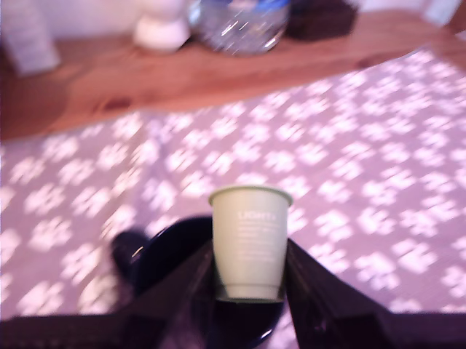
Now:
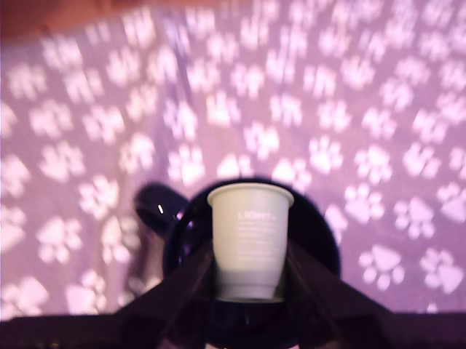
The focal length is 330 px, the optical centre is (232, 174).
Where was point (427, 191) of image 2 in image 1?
[384, 244]
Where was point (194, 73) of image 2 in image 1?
[174, 158]
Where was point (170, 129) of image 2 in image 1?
[152, 201]
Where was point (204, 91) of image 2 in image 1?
[182, 172]
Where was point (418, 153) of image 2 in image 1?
[371, 212]
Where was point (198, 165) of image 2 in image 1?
hidden
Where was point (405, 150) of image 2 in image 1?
[359, 210]
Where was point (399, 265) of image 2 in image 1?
hidden
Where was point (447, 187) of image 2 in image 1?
[401, 240]
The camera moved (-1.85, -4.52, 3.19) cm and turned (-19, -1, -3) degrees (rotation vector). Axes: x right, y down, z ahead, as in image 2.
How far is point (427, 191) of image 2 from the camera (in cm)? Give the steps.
Match in image 1: (384, 244)
Lens distortion: small
Without the rotation = (384, 244) rotated by (19, 1, 3) degrees = (387, 141)
Disparity in y = 141 - 191 = -50 px
Pixels from centre = 141 - 174 = -33 px
Depth = (focal length * move down - pixels from centre * move ahead) / disparity = (330 * (-4.52) - (-33) * 3.19) / (-50) = (-1491.6 - (-105.27)) / (-50) = -1386.33 / (-50) = 27.7 cm
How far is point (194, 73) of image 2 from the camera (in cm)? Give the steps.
Match in image 1: (174, 158)
Lens distortion: small
Without the rotation = (174, 158) rotated by (19, 1, 3) degrees = (180, 39)
Disparity in y = 39 - 73 = -34 px
Pixels from centre = 39 - 174 = -135 px
Depth = (focal length * move down - pixels from centre * move ahead) / disparity = (330 * (-4.52) - (-135) * 3.19) / (-34) = (-1491.6 - (-430.65)) / (-34) = -1060.95 / (-34) = 31.2 cm
